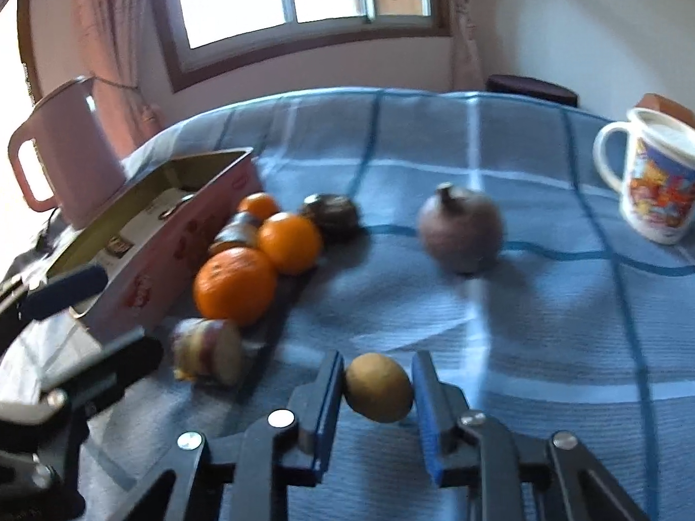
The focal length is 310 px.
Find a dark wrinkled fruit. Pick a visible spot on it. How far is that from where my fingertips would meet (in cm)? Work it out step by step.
Where the fingertips would meet: pixel (378, 366), depth ~ 12.9 cm
Dark wrinkled fruit: pixel (333, 213), depth ~ 19.4 cm
Ahead = object depth - fingertip depth = 19.4 - 12.9 = 6.5 cm
Right of the fingertips ~ -2.9 cm
Down from the fingertips ~ -8.0 cm
Straight-line distance = sqrt(ahead**2 + right**2 + down**2) = sqrt(6.5**2 + (-2.9)**2 + (-8.0)**2) = 10.7 cm
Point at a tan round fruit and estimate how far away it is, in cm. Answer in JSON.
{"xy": [378, 388], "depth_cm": 10.5}
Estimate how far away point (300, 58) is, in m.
1.107
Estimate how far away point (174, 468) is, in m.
0.053
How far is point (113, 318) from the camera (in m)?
0.136
